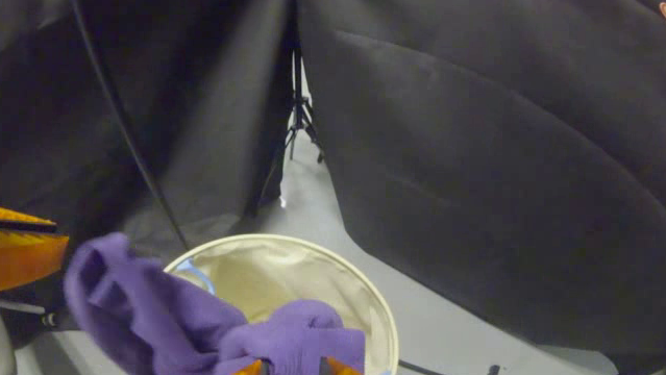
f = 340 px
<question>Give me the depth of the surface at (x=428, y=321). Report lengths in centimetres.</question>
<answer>61.1 centimetres.</answer>
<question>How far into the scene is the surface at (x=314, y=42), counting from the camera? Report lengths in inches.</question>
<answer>20.6 inches.</answer>
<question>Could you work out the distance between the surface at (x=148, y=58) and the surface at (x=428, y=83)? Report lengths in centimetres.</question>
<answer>45.2 centimetres.</answer>
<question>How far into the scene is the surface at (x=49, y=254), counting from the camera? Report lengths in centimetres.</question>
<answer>15.8 centimetres.</answer>
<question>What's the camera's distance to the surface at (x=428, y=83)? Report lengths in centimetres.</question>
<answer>47.1 centimetres.</answer>
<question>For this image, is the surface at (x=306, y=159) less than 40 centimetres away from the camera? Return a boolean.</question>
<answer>False</answer>
